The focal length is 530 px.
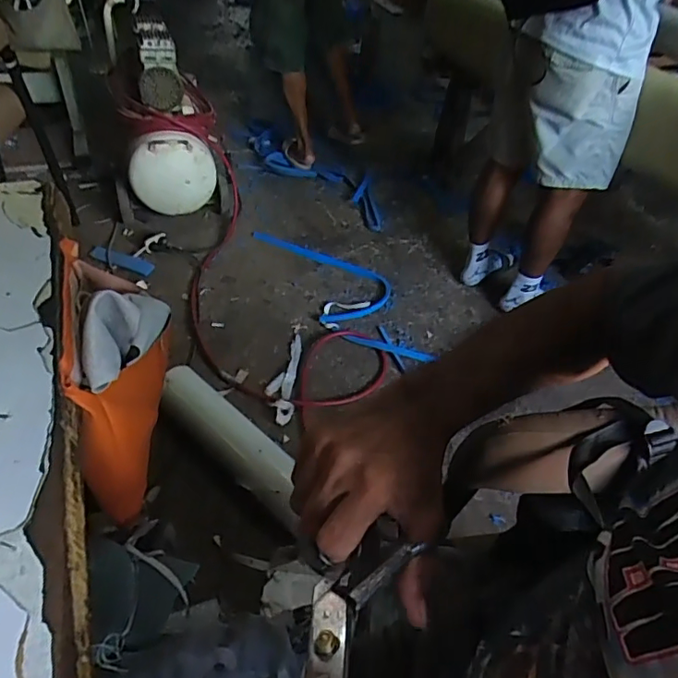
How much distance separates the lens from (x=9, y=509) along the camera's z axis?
0.312 metres

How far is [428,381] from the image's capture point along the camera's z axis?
1.300ft

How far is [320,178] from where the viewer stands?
218.0 centimetres

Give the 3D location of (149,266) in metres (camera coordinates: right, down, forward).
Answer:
(-0.591, -0.226, 1.658)

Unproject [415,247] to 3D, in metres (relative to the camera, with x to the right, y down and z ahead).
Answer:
(0.280, -0.338, 1.956)

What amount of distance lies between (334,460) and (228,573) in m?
0.846

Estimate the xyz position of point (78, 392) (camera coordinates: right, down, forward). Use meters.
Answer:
(-0.195, 0.040, 0.399)

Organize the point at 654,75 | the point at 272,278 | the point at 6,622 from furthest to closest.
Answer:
the point at 272,278
the point at 654,75
the point at 6,622

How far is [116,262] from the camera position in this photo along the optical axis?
1.645 meters

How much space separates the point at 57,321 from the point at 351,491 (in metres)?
0.282

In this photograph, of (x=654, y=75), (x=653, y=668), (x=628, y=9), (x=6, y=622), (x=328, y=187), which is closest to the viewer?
(x=653, y=668)

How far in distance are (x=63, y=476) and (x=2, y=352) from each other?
0.393 feet

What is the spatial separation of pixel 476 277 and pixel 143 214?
114.3cm

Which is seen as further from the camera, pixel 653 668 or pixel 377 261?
pixel 377 261

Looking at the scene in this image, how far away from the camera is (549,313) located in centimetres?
43.4

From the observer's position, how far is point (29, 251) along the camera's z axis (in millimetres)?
491

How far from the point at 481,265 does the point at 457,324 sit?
238mm

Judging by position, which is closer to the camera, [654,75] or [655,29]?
[655,29]

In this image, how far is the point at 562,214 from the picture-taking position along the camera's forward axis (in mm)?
1440

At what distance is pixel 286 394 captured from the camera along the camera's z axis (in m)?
1.380

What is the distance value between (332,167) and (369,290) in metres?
0.721

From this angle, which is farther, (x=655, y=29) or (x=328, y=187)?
(x=328, y=187)

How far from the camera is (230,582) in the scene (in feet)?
3.390
